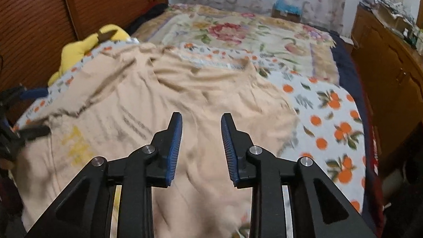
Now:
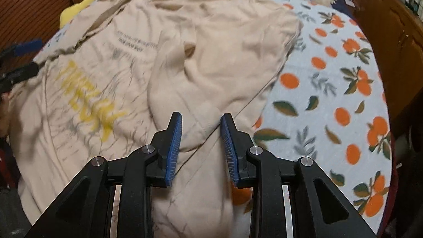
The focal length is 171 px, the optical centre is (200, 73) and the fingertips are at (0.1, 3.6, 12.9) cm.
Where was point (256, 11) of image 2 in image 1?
[257, 102]
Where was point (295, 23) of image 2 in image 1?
[293, 124]
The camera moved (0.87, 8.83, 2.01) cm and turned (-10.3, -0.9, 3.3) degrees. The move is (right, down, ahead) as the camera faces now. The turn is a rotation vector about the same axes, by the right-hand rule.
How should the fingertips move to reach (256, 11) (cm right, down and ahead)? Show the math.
In image 1: (257, 102)
Lens distortion: too large to triangulate
Estimated depth ≈ 24.1 cm
Right of the camera ≈ 8.5 cm
Down from the camera ≈ -9.5 cm
Offset = (right, down, depth) − fingertips = (8.5, -9.5, 24.1) − (0.1, 3.6, 12.9) = (8.4, -13.1, 11.2) cm
Is that point where the fingertips would close? no
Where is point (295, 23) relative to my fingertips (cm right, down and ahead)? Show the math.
In image 1: (293, 124)
Lens distortion: too large to triangulate
Estimated depth ≈ 18.8 cm
Right of the camera ≈ 12.2 cm
Down from the camera ≈ -6.4 cm
Offset = (right, down, depth) − fingertips = (12.2, -6.4, 18.8) − (0.1, 3.6, 12.9) = (12.1, -10.0, 5.9) cm
Is that point where the fingertips would close? no
